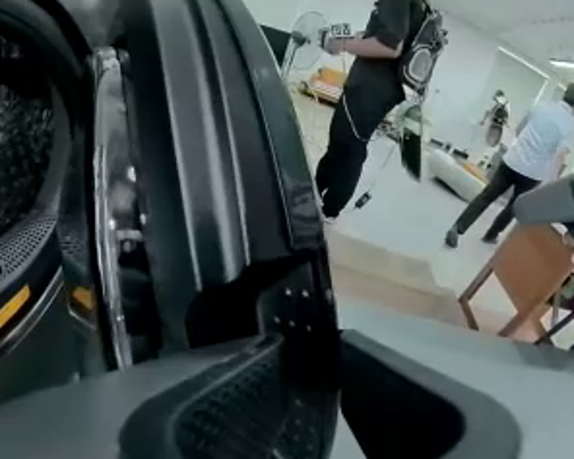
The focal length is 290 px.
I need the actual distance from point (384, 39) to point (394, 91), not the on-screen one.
0.25 m.
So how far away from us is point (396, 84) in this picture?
1.19 m.
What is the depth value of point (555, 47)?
3.13 m.
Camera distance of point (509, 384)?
0.76 m.
